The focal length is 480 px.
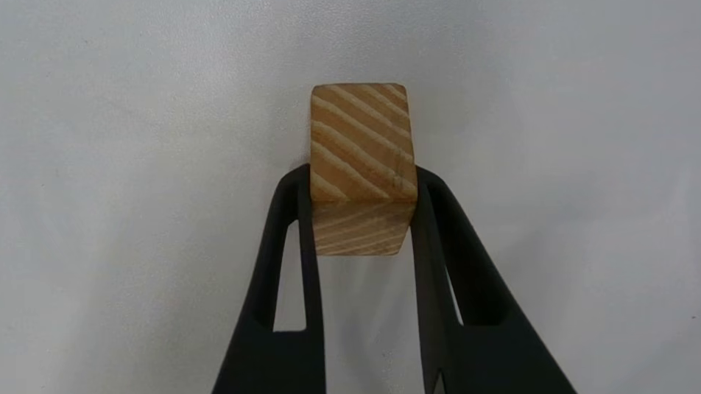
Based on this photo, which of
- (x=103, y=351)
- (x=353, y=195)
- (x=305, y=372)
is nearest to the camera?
(x=305, y=372)

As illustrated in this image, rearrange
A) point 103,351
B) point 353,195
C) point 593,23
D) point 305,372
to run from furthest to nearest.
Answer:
point 103,351 → point 593,23 → point 353,195 → point 305,372

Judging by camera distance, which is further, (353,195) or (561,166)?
(561,166)

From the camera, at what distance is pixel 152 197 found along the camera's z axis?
13.5 cm

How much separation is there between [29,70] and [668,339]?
209 millimetres

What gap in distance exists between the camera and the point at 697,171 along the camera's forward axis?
0.141 metres

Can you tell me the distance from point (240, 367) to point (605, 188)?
11.7 centimetres

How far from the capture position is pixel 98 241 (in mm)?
138

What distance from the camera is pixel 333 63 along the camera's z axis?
0.419ft

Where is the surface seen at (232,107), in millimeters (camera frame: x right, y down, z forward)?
(-33, -25, 130)

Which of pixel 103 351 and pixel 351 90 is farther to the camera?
pixel 103 351

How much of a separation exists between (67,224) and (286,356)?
9.6 centimetres

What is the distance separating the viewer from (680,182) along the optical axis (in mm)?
142

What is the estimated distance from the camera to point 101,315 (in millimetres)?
145

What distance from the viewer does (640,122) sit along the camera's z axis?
0.448 feet

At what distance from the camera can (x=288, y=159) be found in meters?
0.134

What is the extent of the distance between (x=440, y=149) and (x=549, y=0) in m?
0.047

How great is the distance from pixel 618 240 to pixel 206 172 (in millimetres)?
124

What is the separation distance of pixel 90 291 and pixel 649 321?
0.176 meters

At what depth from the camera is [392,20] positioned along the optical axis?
0.126 m

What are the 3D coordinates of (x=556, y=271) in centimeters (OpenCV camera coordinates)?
(6.3, 2.3, 14.8)

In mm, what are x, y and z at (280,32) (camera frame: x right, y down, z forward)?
(-18, -43, 125)

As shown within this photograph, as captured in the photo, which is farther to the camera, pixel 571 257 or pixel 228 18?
pixel 571 257
